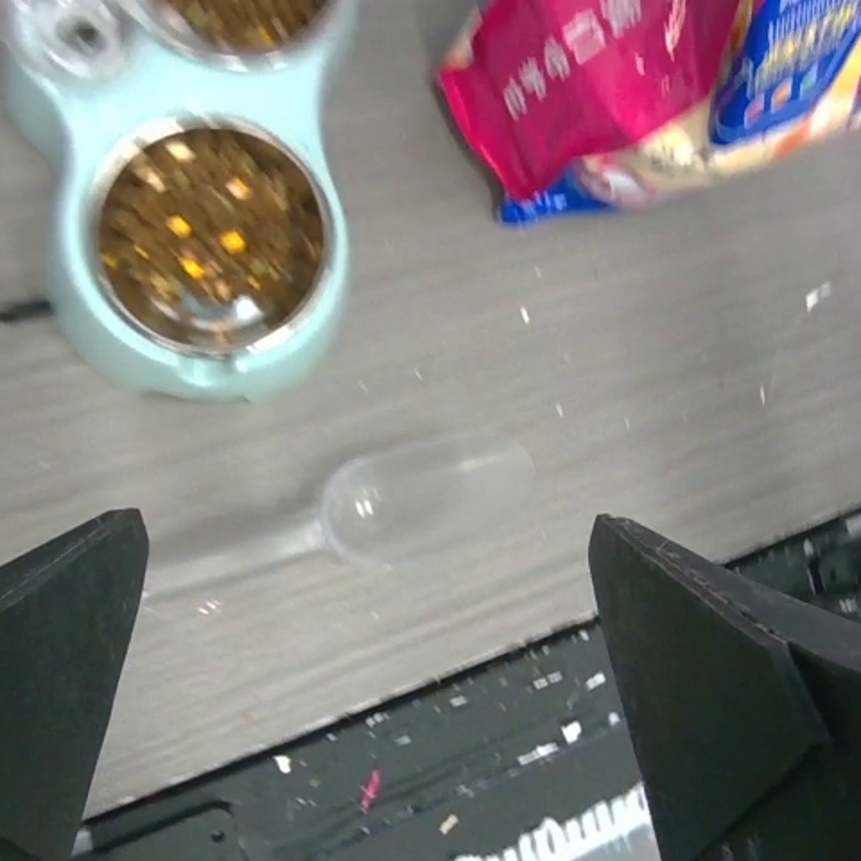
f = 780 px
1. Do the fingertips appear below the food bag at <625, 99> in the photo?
Yes.
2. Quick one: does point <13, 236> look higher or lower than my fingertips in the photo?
In the photo, point <13, 236> appears higher than the fingertips.
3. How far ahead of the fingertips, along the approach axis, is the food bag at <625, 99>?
0.276 meters more.
